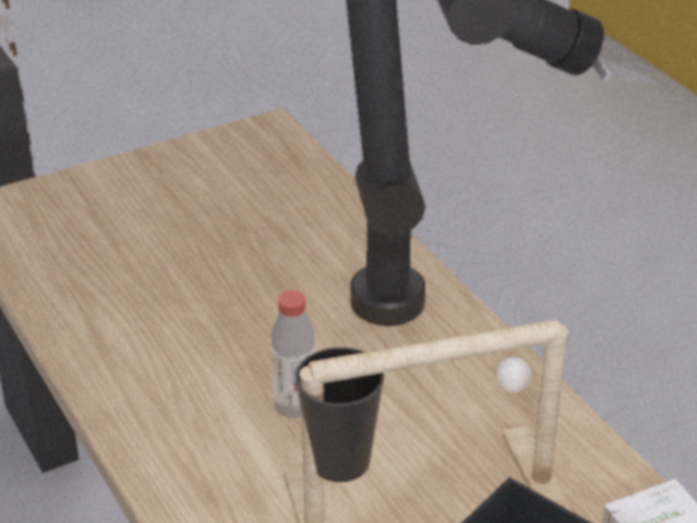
<question>How far is the cup located at (341, 424) from where the picture was taken?</question>
<answer>1.36 meters</answer>
<question>Is the surface at (349, 185) at a shallower depth than the ball located at (513, 375)?</question>
<answer>No</answer>
<question>What depth does the camera see the bottle located at (290, 349) at?</question>
<answer>1.57 meters</answer>
<question>Tell me if the surface at (513, 513) is farther away than the surface at (204, 388).</question>
<answer>No</answer>
<question>From this vantage point, how far off is the surface at (660, 459)?</question>
<answer>2.70 meters</answer>
<question>distance the ball located at (513, 375) and the cup located at (341, 424)</question>
<answer>0.33 meters</answer>
